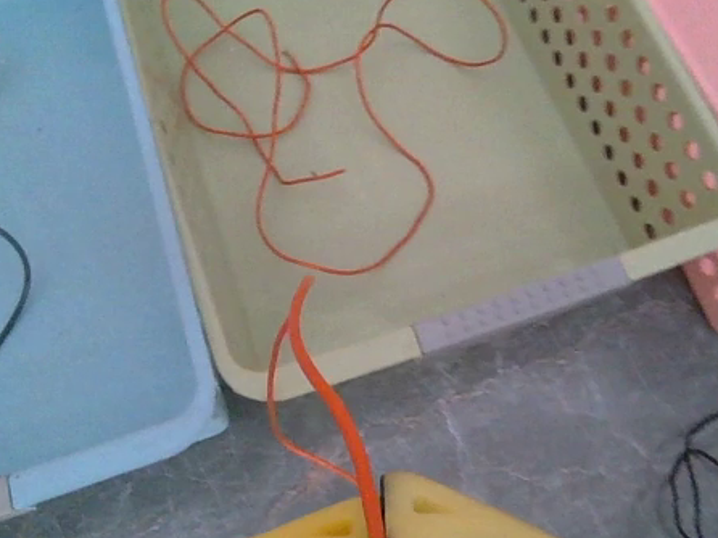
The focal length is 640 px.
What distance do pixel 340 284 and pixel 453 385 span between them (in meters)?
0.070

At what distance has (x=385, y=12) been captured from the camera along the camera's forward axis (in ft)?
1.170

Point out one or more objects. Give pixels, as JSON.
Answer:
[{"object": "orange cable", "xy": [334, 405]}]

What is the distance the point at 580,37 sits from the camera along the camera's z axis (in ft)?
1.003

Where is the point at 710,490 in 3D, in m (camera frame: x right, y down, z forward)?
(0.156, 0.098, 0.274)

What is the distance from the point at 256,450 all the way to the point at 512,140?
0.655 ft

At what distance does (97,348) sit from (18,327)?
3.8 centimetres

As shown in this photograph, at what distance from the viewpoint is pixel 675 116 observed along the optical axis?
26.4 cm

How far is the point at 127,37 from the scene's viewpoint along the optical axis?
0.804 ft

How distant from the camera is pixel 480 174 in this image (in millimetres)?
323

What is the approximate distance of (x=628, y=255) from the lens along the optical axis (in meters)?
0.223

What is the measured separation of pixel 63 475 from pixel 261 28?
253 millimetres

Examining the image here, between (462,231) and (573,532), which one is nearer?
(573,532)

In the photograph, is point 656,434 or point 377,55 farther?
point 377,55

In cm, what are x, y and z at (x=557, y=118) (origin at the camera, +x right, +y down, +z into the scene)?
(10.6, -8.0, 33.4)

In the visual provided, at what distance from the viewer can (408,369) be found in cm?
28.9

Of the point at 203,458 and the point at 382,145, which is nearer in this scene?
the point at 203,458

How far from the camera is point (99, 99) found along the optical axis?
0.328 m
